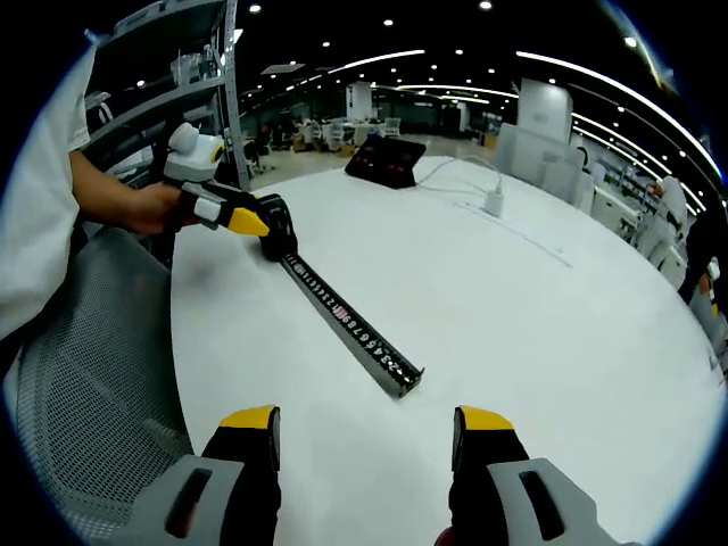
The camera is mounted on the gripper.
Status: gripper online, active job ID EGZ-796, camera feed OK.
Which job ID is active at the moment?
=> EGZ-796
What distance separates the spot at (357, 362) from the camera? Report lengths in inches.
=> 8.0
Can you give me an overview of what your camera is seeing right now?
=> You are looking over a white table in a large indoor space with a dark ceiling and bright strip lights. A person on the left holds a device with a yellow tip, and a measuring tape stretches across the table. Desks, chairs and shelving are visible in the background.
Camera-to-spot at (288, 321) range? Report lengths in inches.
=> 9.3
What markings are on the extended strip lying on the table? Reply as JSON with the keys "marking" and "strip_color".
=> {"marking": "printed numbers", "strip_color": "black"}
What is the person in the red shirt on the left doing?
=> The person's shirt is white, not red, and they are holding a device beside the tape on the table.
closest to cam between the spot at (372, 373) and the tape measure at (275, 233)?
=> spot at (372, 373)
